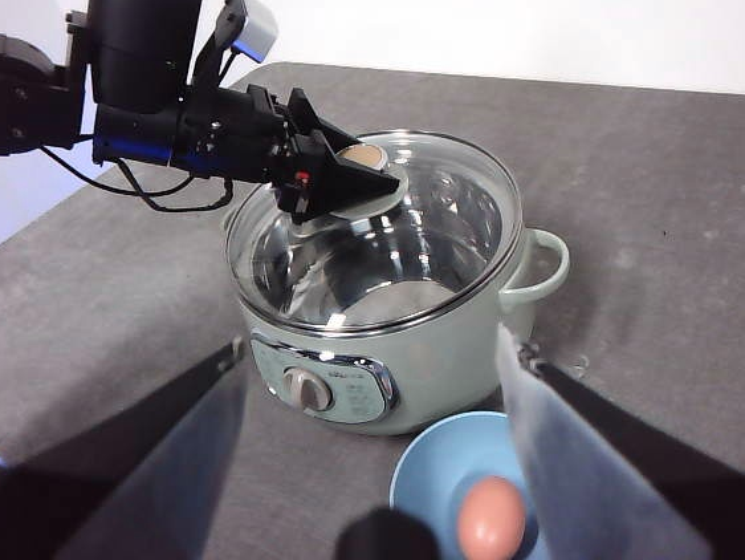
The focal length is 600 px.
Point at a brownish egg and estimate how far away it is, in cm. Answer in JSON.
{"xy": [489, 515], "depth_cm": 37.6}
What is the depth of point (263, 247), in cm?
50.1
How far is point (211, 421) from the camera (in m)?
0.105
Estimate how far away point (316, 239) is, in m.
0.532
